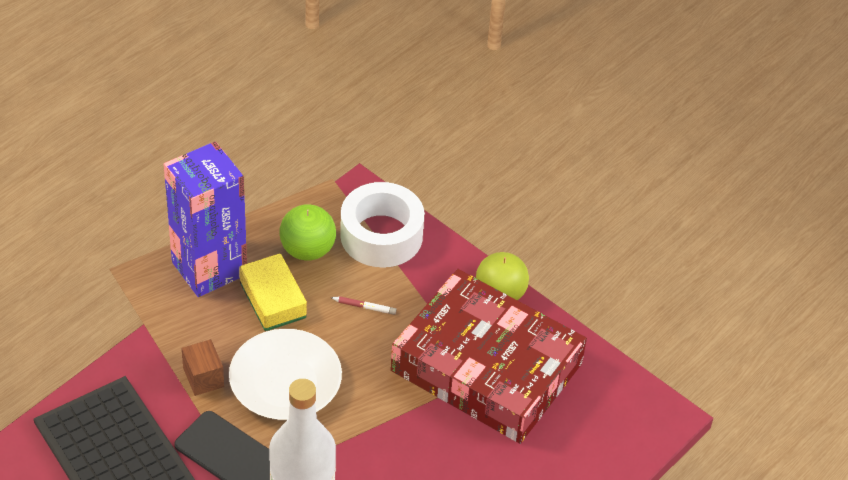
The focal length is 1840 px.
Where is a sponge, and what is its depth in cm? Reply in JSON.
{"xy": [272, 292], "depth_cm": 245.6}
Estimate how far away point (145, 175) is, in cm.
353.8
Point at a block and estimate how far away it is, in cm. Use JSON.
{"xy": [203, 367], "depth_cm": 236.0}
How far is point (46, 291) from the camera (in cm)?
334.3
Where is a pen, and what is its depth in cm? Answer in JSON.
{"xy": [365, 305], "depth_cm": 248.6}
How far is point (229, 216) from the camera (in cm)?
240.8
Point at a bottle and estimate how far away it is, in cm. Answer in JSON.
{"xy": [302, 440], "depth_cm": 207.3}
